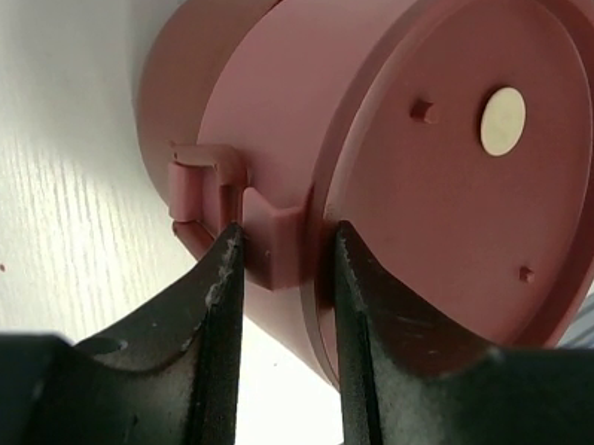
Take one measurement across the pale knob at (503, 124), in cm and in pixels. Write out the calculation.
Physical span ≈ 2.1 cm
Edges: (503, 88), (503, 154)
Span in the image = 154 − 88 = 66 px
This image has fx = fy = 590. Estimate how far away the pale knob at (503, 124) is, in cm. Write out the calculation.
Depth = focal length × physical span / span in the image = 590 × 2.1 / 66 = 18.8 cm
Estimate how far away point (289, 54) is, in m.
0.15
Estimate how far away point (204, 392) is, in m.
0.07
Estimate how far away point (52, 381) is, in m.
0.04
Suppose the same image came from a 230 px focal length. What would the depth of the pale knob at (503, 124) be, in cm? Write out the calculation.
Depth = focal length × physical span / span in the image = 230 × 2.1 / 66 = 7.3 cm
